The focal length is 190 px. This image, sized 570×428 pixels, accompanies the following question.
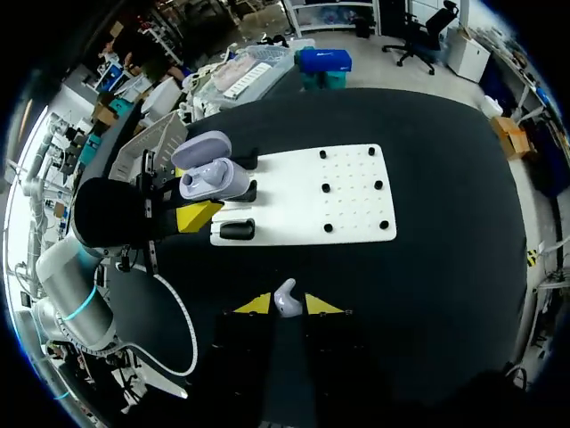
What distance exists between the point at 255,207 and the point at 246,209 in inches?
0.65

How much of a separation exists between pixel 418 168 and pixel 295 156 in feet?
0.698

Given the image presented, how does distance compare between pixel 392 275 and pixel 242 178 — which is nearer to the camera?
pixel 242 178

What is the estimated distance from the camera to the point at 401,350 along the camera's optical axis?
0.198 meters

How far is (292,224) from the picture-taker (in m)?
0.277

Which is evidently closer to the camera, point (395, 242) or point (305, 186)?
point (395, 242)

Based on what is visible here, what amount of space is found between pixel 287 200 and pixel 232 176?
0.181 m

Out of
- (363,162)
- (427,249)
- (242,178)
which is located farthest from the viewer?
(363,162)

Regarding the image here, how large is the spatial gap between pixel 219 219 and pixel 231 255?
0.066 meters

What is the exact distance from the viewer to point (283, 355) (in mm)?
240

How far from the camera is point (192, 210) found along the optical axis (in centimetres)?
12.9

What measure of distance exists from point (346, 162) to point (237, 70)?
83.2 centimetres

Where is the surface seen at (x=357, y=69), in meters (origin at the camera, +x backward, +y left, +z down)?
(-1.297, -0.680, -1.534)

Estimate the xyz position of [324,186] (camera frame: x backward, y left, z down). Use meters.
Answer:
(-0.271, -0.053, -0.055)

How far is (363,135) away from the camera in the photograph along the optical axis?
11.35 inches

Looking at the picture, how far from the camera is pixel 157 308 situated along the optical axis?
0.321 m

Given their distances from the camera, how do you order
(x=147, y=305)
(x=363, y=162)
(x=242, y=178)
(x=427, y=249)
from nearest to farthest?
(x=242, y=178), (x=427, y=249), (x=363, y=162), (x=147, y=305)

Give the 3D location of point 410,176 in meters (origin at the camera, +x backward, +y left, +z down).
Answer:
(-0.253, -0.197, -0.078)

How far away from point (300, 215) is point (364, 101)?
281 mm

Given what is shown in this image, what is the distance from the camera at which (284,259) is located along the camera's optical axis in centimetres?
27.6

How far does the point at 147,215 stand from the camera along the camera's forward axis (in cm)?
15.2

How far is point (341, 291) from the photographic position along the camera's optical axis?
0.245m
